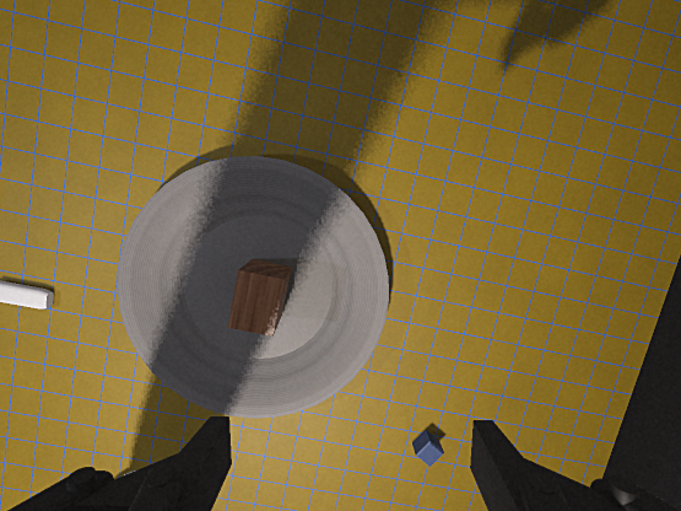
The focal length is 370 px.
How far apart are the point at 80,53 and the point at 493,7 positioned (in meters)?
0.318

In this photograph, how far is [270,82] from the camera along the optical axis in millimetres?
288

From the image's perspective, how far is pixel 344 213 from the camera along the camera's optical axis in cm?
29.0

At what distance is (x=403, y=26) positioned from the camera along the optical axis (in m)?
0.282

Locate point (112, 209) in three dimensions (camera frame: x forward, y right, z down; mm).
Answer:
(303, -184, -38)

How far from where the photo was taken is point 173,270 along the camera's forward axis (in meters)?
0.305

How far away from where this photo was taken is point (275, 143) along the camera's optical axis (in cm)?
29.6

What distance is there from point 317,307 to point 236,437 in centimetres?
14.2

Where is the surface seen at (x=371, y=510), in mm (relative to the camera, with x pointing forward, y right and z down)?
(353, 29, 238)

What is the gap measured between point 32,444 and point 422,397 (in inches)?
13.67

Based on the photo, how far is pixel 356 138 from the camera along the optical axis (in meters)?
0.296

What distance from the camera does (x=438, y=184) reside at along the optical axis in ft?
0.994

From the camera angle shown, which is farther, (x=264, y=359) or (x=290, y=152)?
(x=264, y=359)

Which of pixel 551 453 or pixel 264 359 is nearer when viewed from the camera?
pixel 264 359

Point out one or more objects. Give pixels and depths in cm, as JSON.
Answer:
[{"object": "USB stick", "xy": [17, 294], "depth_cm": 30.5}, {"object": "plate", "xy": [199, 278], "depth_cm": 31.0}, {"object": "block", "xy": [259, 296], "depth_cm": 26.6}, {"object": "cube", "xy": [427, 447], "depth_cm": 32.3}]

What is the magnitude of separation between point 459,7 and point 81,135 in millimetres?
310

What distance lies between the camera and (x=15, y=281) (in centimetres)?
31.3
